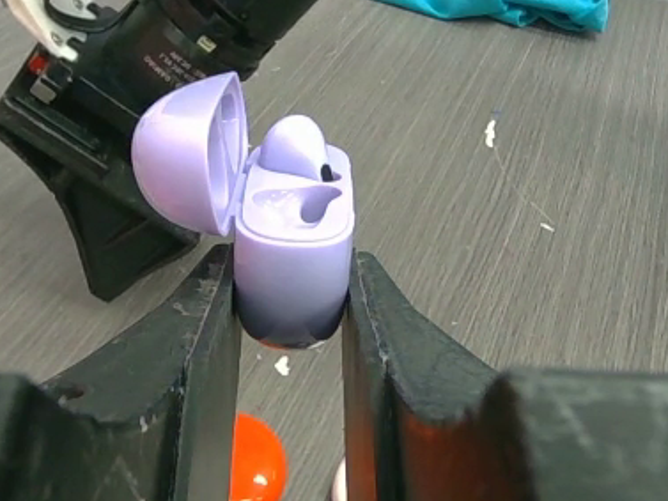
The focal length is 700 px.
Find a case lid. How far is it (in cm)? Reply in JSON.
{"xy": [192, 137], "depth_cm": 11.0}
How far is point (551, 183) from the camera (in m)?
0.443
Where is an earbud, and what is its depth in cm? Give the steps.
Location: (293, 149)
Opposite edges: (261, 147), (326, 147)
Apparent span = 326 - 261 = 65 px
Real span ~ 1.3 cm
Distance from the camera = focal length * real span / apparent span = 700 * 1.3 / 65 = 14.0 cm
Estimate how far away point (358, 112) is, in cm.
49.5
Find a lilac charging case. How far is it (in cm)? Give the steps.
Location: (289, 223)
Opposite edges: (179, 89), (342, 303)
Apparent span = sqrt((342 - 179)**2 + (303 - 89)**2) = 269 px
Real span ~ 4.7 cm
Distance from the camera = focal length * real span / apparent span = 700 * 4.7 / 269 = 12.2 cm
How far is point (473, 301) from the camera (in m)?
0.370
